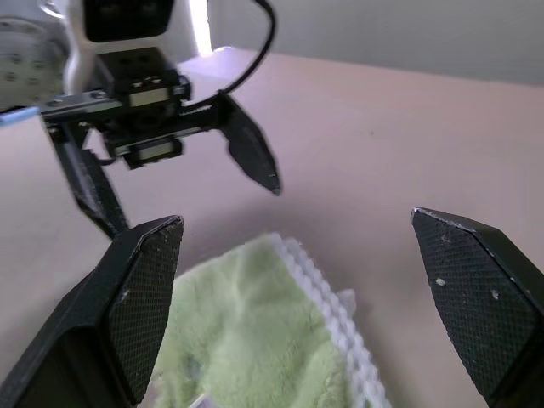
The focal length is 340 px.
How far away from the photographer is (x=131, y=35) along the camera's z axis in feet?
0.554

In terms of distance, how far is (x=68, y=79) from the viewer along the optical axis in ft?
0.601

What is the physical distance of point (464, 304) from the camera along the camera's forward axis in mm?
76

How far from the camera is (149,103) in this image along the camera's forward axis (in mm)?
180

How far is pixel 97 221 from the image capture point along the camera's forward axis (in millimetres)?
137

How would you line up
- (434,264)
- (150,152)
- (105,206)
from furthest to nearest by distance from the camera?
(150,152) → (105,206) → (434,264)

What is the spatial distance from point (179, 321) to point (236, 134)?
13.5 cm

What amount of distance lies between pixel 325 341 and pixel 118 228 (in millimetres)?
140

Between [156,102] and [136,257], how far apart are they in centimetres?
13.5

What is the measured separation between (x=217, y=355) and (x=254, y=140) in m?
0.134

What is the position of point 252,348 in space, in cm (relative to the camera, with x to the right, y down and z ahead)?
(-0.9, 9.1, 20.9)

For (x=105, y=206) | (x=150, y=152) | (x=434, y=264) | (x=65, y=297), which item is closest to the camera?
(x=65, y=297)

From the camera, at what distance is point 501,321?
2.53 inches

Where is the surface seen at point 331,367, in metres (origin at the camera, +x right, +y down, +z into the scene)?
(0.036, 0.094, 0.191)

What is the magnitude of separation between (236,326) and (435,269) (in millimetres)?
162

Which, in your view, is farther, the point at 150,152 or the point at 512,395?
the point at 150,152

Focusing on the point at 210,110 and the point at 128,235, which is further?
the point at 210,110

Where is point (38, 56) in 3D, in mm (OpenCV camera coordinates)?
(-148, -95, 215)

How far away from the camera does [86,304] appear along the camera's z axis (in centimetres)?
5.9

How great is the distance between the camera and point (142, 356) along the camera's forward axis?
0.232 ft

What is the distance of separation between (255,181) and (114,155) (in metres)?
0.081

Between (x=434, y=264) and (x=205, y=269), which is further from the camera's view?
(x=205, y=269)

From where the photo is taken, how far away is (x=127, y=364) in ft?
0.210
